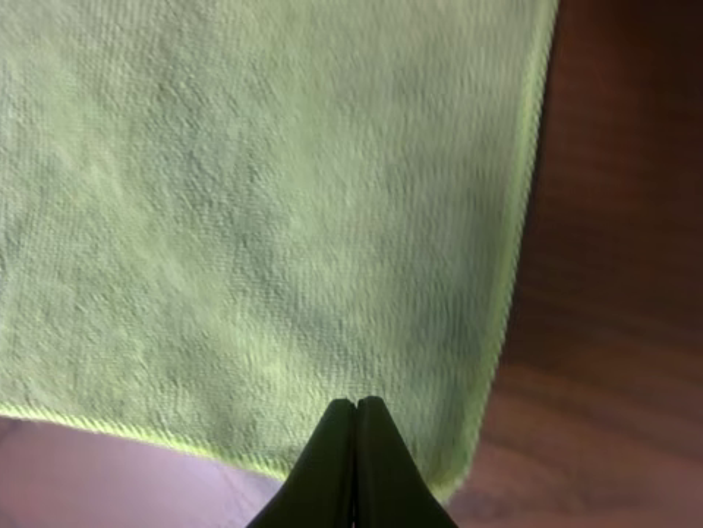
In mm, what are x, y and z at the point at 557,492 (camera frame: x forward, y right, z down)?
(126, 55, 61)

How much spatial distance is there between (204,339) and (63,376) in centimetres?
4.4

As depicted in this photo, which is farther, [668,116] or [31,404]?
[31,404]

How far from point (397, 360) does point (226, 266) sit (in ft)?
0.171

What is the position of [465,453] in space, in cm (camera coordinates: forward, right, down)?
(12.7, 3.1, 5.1)

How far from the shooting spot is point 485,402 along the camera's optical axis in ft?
0.413

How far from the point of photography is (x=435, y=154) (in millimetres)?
120

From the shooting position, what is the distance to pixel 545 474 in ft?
0.415

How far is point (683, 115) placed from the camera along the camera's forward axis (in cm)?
11.5

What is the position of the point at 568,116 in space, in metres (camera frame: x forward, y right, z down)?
(0.118, 0.054, -0.037)

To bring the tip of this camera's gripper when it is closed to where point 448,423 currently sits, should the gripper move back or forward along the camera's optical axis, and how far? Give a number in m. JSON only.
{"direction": "forward", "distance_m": 0.031}

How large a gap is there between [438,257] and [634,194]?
0.168 ft

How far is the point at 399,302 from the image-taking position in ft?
0.408

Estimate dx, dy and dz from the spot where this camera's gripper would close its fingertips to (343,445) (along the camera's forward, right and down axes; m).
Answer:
(-0.022, -0.002, -0.007)

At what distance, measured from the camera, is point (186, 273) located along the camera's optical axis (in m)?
0.130

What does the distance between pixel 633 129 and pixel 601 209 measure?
21mm

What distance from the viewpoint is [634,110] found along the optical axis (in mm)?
116

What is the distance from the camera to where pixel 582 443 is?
12.5cm

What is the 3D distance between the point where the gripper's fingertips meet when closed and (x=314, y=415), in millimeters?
36

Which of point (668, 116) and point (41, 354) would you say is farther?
point (41, 354)

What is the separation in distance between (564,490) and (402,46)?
4.87 inches

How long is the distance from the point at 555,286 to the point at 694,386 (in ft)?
0.144

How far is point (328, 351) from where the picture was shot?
12.7cm

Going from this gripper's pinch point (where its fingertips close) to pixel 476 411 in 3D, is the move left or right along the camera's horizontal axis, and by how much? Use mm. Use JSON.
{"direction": "right", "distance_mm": 33}
